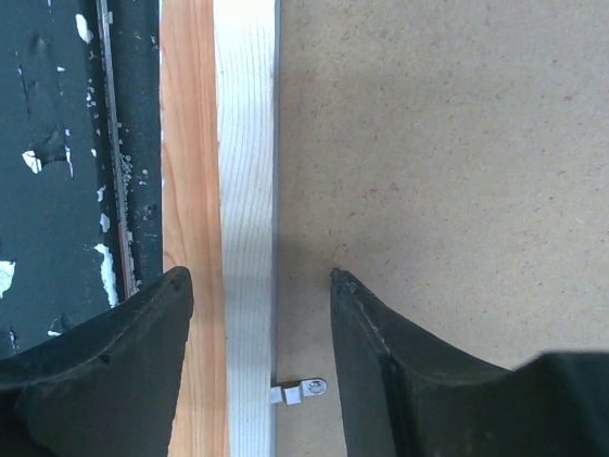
### How far off is pixel <580, 203> from whoever took this picture?
[A] 3.7cm
[B] 34.0cm
[C] 7.8cm
[D] 16.3cm
D

### distance from pixel <580, 203> to pixel <258, 382>?
[A] 12.8cm
[B] 105.1cm
[C] 25.8cm
[D] 52.1cm
A

### Distance of pixel <342, 108> from the lens?
[A] 14.0cm
[B] 4.7cm
[C] 23.9cm
[D] 8.1cm
A

### Pixel <469, 364> to pixel <200, 454>, how far?
[A] 28.5cm
[B] 15.5cm
B

### Work out how far pixel <154, 68> is from pixel <342, 108>.
[A] 3.0cm
[B] 0.8cm
[C] 1.6cm
[D] 5.6cm
D

